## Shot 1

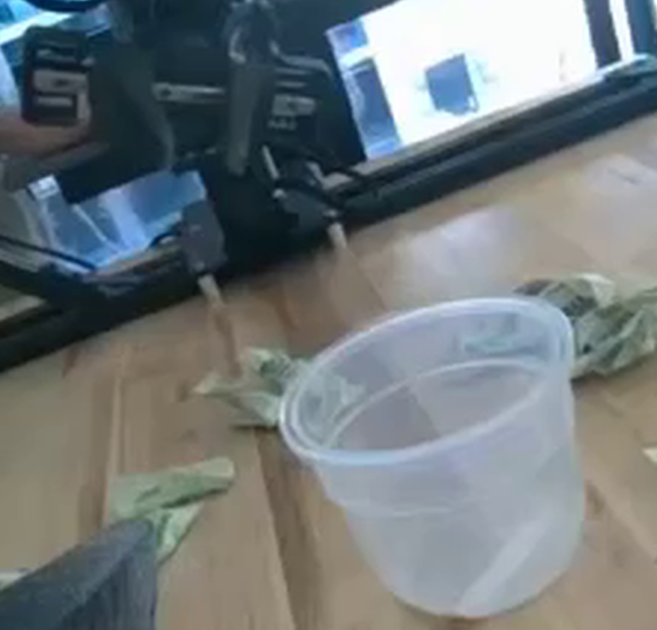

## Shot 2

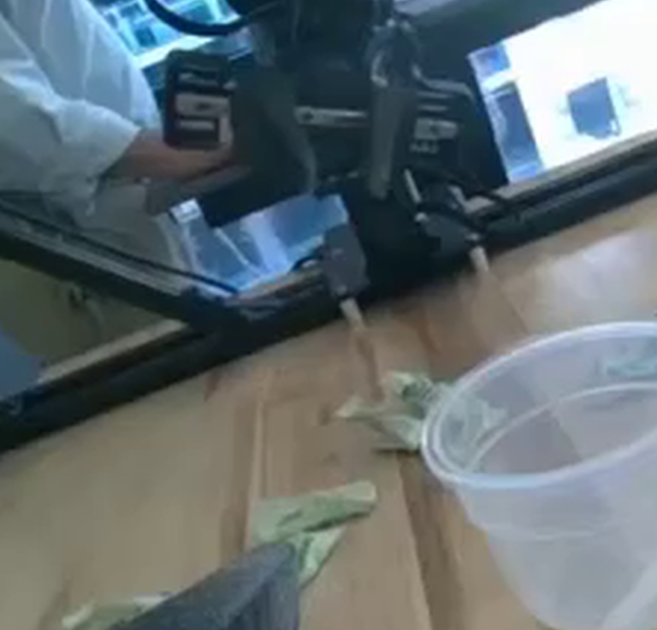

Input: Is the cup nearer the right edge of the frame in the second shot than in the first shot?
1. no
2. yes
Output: 2
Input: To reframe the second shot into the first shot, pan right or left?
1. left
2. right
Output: 2
